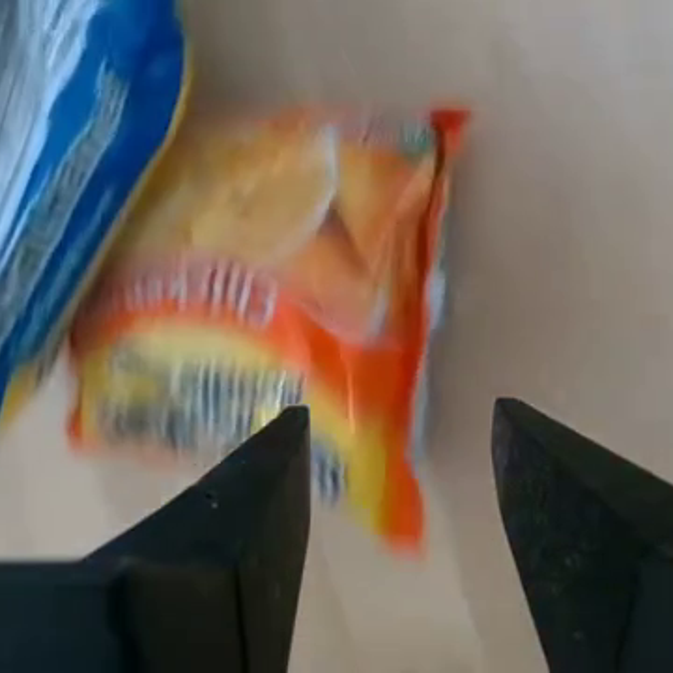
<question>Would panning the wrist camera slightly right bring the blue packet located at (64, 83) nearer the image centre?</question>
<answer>no</answer>
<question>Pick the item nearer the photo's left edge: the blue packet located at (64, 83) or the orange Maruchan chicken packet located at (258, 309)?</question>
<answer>the blue packet</answer>
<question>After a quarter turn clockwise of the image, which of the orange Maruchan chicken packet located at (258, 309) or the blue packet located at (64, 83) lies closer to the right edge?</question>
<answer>the blue packet</answer>
